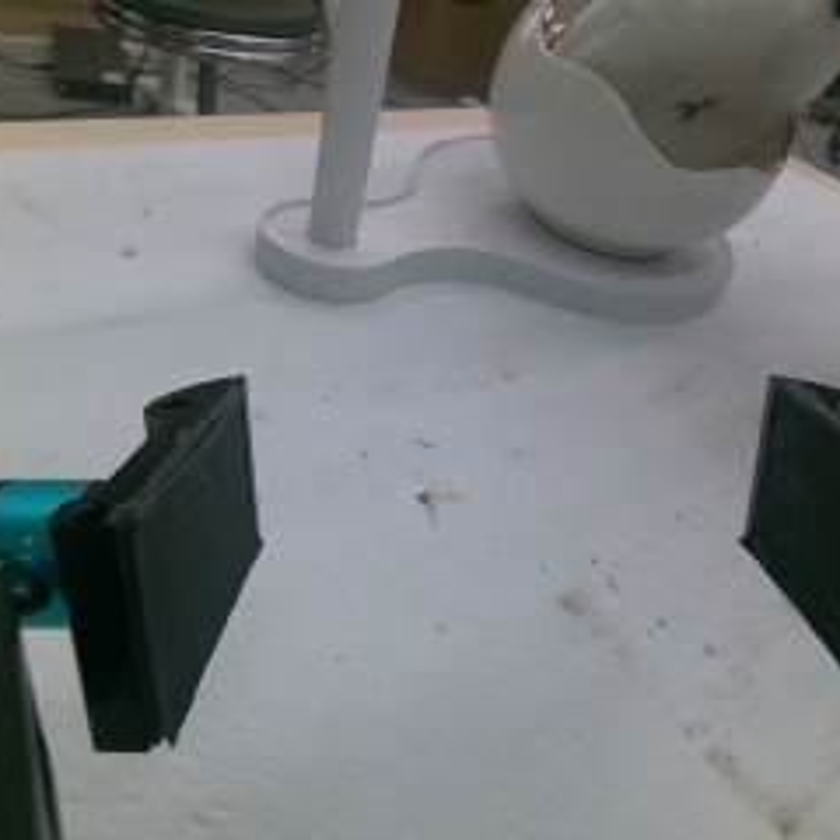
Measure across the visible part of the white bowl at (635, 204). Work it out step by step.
Real size ≈ 12.3 cm
Edges: (492, 86), (746, 211)
Apparent size = √((746 - 492)² + (211 - 86)²) = 283 px
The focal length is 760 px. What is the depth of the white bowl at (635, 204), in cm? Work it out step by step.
Depth = focal length · real size / apparent size = 760 · 12.3 / 283 = 33.0 cm
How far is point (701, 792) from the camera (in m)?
0.175
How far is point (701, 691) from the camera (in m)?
0.196
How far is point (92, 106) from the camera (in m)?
1.926
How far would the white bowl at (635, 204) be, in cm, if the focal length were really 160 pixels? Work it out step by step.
Depth = focal length · real size / apparent size = 160 · 12.3 / 283 = 7.0 cm
